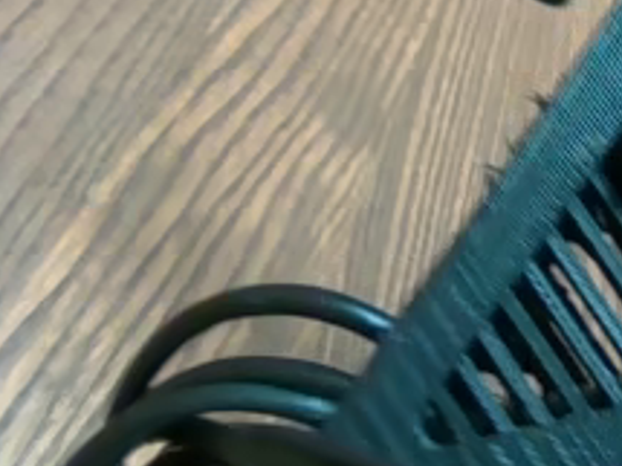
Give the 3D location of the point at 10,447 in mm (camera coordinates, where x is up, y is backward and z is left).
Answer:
(-49, -225, 66)

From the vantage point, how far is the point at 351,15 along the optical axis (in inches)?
15.48

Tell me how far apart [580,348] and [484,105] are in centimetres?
29.6

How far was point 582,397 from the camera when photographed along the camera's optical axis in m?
0.114

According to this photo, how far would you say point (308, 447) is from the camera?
12.0 cm

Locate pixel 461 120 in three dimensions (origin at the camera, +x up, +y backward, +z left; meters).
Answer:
(0.046, -0.385, -0.062)

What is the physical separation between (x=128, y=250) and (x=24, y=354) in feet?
0.148

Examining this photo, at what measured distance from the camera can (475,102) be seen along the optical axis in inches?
15.62

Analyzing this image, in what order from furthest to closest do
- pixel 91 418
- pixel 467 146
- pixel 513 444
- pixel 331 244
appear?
pixel 467 146 → pixel 331 244 → pixel 91 418 → pixel 513 444

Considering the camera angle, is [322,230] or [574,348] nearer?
[574,348]

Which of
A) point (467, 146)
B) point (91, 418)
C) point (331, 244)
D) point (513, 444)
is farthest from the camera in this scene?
point (467, 146)

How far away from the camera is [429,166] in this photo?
357mm

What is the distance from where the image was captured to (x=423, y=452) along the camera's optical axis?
0.117m

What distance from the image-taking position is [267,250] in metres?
0.295

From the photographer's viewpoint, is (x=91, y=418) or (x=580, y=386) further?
(x=91, y=418)

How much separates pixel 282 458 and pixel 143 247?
0.162 m

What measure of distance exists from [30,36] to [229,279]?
3.78 inches

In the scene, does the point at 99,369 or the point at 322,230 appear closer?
the point at 99,369

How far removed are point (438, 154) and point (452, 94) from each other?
1.69 inches

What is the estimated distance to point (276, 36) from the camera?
1.190ft

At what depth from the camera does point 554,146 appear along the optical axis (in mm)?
118

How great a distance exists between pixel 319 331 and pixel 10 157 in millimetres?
95

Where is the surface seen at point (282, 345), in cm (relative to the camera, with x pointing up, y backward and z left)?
(-3.2, -27.4, 0.7)
